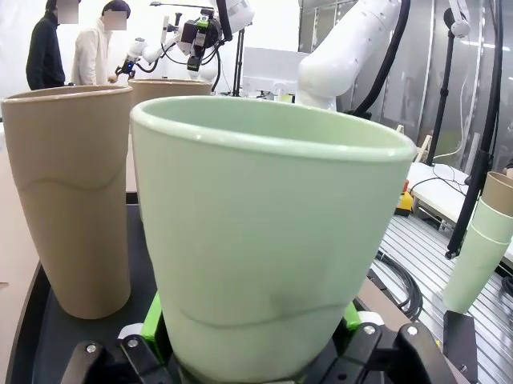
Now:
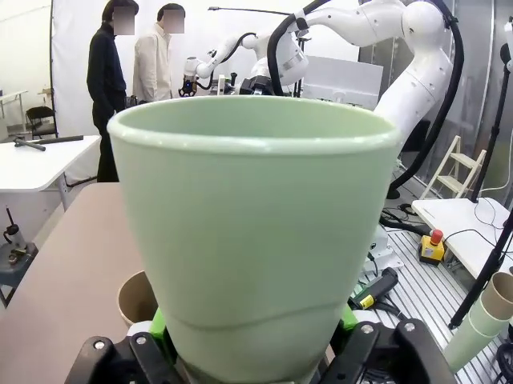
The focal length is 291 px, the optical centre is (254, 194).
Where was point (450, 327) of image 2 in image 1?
[449, 257]
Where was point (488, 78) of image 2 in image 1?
[428, 70]
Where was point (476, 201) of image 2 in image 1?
[432, 165]
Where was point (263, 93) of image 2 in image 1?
[210, 18]
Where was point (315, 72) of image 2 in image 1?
[254, 63]
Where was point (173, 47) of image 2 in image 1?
[112, 44]
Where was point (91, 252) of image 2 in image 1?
[5, 184]
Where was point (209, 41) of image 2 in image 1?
[148, 37]
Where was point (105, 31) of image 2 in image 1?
[48, 19]
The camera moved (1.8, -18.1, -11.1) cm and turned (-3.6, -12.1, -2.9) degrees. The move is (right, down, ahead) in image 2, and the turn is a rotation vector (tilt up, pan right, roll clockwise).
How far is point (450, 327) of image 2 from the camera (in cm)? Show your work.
Match in image 1: (449, 257)
Lens distortion: too large to triangulate
Depth ≈ 48.5 cm
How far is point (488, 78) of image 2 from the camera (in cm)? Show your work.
Match in image 1: (428, 70)
Lens distortion: too large to triangulate
Depth ≈ 205.2 cm
